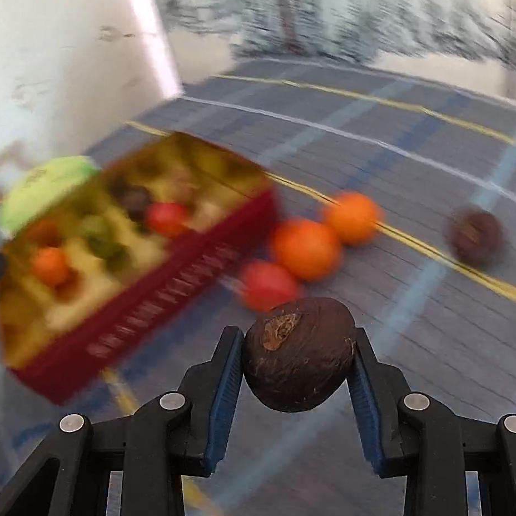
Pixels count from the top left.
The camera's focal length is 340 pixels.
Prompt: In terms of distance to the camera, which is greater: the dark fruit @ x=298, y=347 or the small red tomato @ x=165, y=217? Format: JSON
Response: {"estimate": "small red tomato"}

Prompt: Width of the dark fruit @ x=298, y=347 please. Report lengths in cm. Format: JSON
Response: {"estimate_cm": 3.5}

